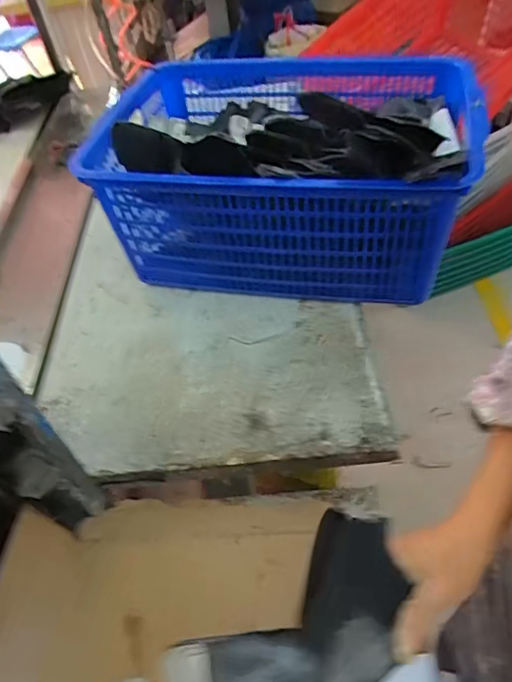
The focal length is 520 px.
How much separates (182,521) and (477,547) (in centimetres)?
41.9

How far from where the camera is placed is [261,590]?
646mm

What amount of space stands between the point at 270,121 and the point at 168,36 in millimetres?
2161

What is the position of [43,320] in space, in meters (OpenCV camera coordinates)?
(-0.365, -0.036, 0.889)

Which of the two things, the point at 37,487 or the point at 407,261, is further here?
the point at 407,261

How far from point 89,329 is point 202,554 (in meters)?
0.41

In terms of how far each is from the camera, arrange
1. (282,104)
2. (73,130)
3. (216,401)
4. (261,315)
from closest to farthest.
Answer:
(216,401), (261,315), (282,104), (73,130)

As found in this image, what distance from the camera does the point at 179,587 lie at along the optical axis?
654 millimetres

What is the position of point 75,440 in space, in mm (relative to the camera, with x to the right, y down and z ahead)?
(-247, 136, 708)

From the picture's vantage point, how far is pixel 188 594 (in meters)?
0.65

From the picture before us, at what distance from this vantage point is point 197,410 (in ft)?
2.41

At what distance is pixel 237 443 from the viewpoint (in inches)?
27.11

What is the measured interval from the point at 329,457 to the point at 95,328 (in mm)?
452

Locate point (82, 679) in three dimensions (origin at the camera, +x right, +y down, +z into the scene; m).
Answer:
(-0.195, 0.382, 0.583)

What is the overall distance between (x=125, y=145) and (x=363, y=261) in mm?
385

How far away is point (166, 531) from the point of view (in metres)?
0.69

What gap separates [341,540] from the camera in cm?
39.4

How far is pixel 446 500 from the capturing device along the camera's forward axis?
1381 millimetres

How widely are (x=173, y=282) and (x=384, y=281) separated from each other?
352 mm

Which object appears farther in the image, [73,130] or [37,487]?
[73,130]

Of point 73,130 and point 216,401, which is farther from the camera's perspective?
point 73,130

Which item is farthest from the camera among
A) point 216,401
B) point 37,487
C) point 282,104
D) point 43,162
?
point 43,162

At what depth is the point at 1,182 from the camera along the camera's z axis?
1.33 meters
